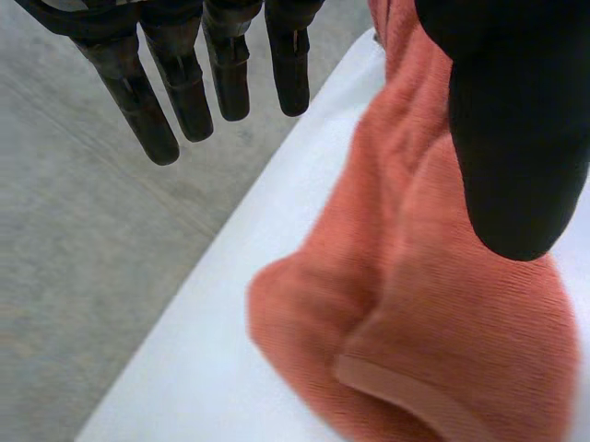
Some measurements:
**Question:** How far is pixel (280,166) away from pixel (272,419)?
Options: 0.498m | 0.282m | 0.160m | 0.880m
**Answer:** 0.498m

**Question:** Estimate the distance from the camera to pixel (272,419).
Options: 0.185m | 0.270m
**Answer:** 0.270m

**Question:** Estimate the camera's range to pixel (176,237).
Options: 0.344m | 0.672m
**Answer:** 0.672m

**Question:** How much distance separates the camera from pixel (125,223)?
Options: 0.627m | 0.160m | 0.081m | 0.316m
**Answer:** 0.627m

**Question:** What's the depth of pixel (25,378) in this frame?
Options: 0.539m | 0.251m | 0.117m | 1.160m
**Answer:** 0.539m

